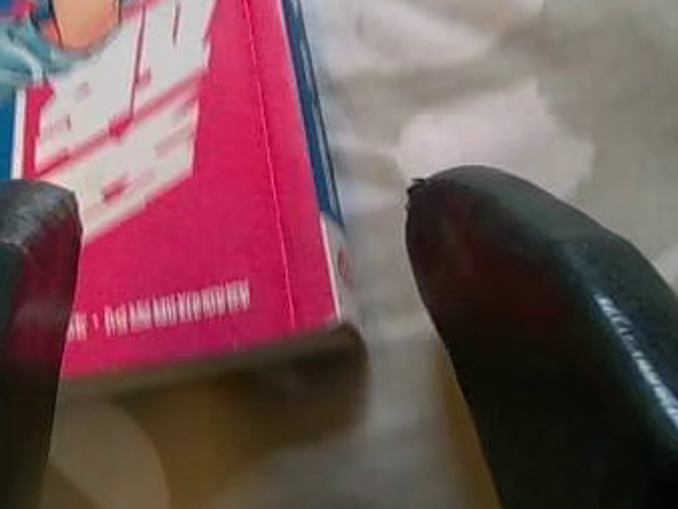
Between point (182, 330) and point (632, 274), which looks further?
point (182, 330)

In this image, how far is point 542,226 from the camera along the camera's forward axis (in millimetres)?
86

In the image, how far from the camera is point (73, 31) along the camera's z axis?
0.449 ft

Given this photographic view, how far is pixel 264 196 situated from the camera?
0.12m

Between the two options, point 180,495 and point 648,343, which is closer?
point 648,343

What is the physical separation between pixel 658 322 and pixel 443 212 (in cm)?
4.5

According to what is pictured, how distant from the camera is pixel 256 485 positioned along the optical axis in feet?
0.37

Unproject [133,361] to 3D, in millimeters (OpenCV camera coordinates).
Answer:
(-29, 15, 111)

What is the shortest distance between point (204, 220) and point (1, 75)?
0.05 m

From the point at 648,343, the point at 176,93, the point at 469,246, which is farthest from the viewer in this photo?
the point at 176,93

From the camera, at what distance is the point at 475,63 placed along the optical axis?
0.13 metres

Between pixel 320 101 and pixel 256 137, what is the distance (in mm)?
15

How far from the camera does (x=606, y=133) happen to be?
122 millimetres

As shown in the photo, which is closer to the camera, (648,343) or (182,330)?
(648,343)

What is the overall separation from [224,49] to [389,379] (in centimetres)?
5.9

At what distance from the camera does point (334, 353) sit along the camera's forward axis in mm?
115

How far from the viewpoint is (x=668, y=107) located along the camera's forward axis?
122 mm

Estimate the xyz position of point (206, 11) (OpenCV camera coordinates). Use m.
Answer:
(-0.023, -0.042, 0.134)

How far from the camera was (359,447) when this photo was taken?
0.11m

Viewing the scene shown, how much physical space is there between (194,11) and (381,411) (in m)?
0.07

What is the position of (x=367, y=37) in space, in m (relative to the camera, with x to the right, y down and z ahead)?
(0.004, -0.036, 0.134)

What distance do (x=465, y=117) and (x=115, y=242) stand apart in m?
0.06

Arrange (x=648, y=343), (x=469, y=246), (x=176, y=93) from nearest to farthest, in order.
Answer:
1. (x=648, y=343)
2. (x=469, y=246)
3. (x=176, y=93)
